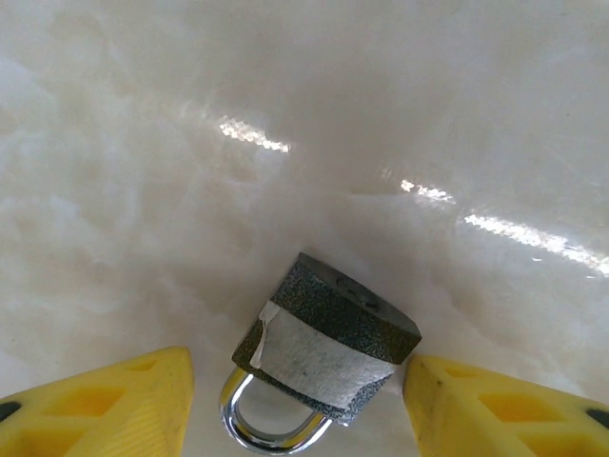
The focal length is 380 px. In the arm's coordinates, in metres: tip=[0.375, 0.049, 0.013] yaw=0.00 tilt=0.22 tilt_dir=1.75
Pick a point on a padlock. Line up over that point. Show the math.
Padlock: pixel (329, 347)
Spot straight below the gripper: (301, 368)
Error right in the picture ≈ 0.006 m
Error up in the picture ≈ 0.014 m
Picture right, in the arm's axes = (cos(yaw), sin(yaw)) = (cos(0.00), sin(0.00)) = (1.000, 0.000)
Picture up, in the arm's axes = (-sin(yaw), cos(yaw)) = (0.000, 1.000)
Move = error right * picture right + error up * picture up = 0.006 * (1.000, 0.000) + 0.014 * (0.000, 1.000) = (0.006, 0.014) m
Target = tip + move = (0.375, 0.049) + (0.006, 0.014) = (0.381, 0.063) m
Distance to move = sqrt(0.006^2 + 0.014^2) = 0.015 m
Lined up before the move (within 0.02 m)? 0.015 < 0.02, so yes
